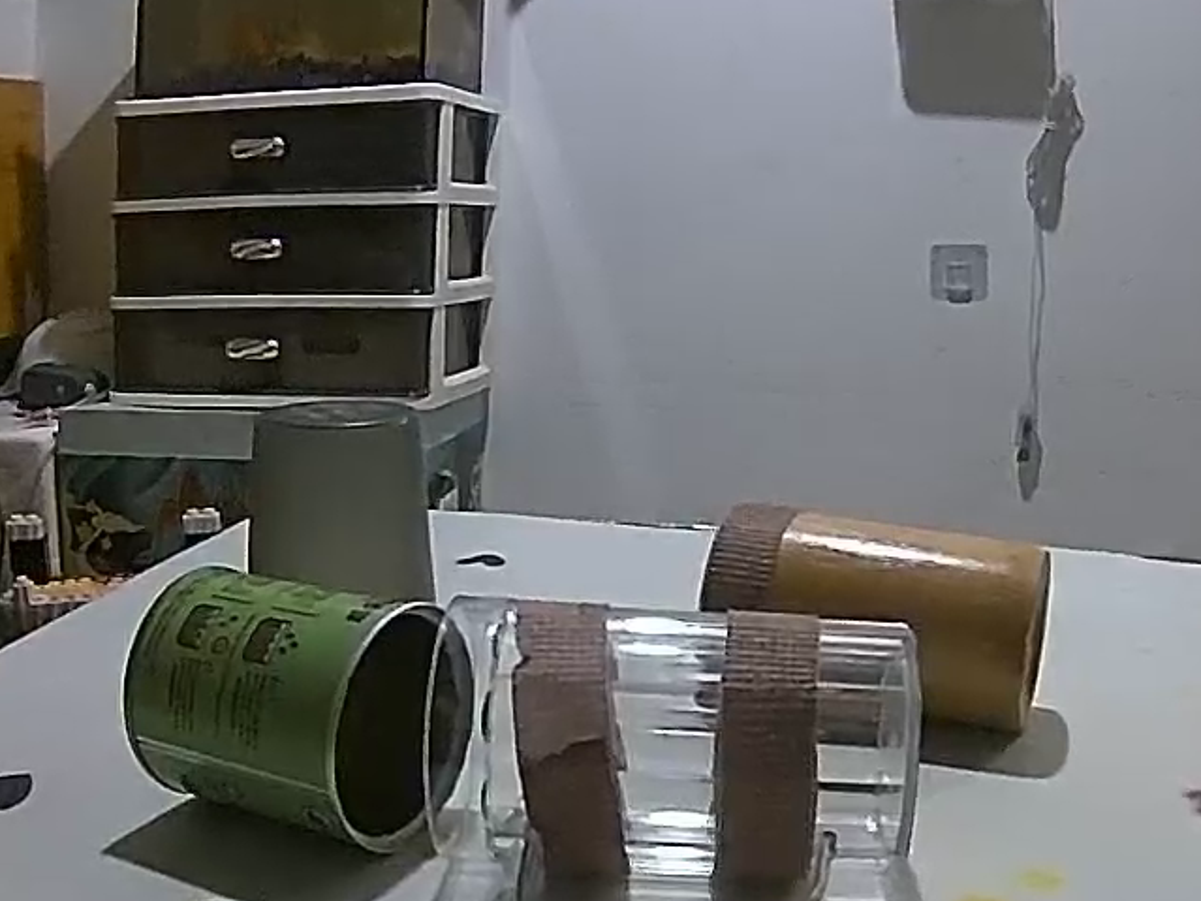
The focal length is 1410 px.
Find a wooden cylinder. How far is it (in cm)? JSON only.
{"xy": [974, 597], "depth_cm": 49.2}
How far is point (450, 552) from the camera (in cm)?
74.0
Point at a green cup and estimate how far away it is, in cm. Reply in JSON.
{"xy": [273, 698], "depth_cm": 37.9}
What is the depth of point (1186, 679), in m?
0.579
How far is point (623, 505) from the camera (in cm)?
143.7
